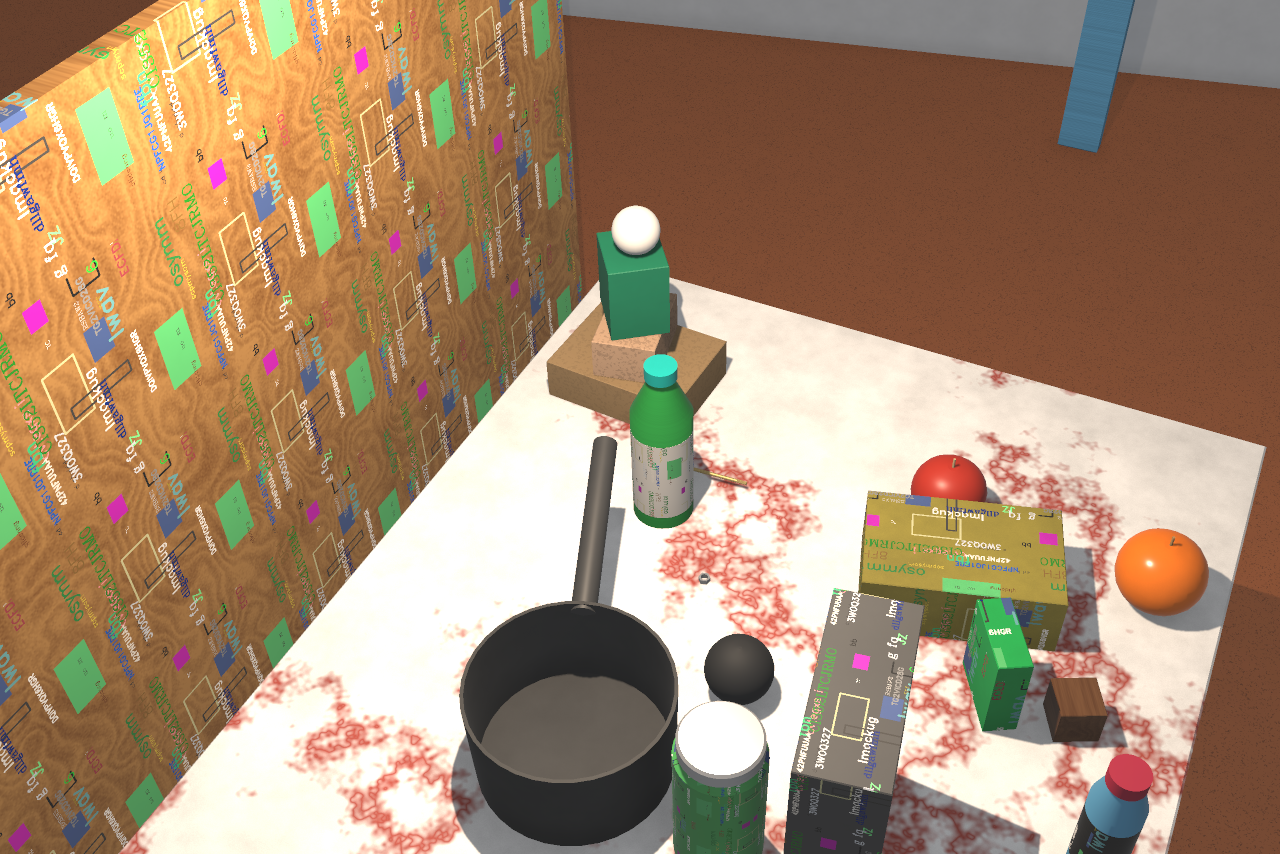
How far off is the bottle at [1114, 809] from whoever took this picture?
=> 0.96 m.
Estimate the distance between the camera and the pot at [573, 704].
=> 1.15 m.
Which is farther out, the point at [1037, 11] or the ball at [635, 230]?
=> The point at [1037, 11].
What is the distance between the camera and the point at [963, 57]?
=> 3.53 m.
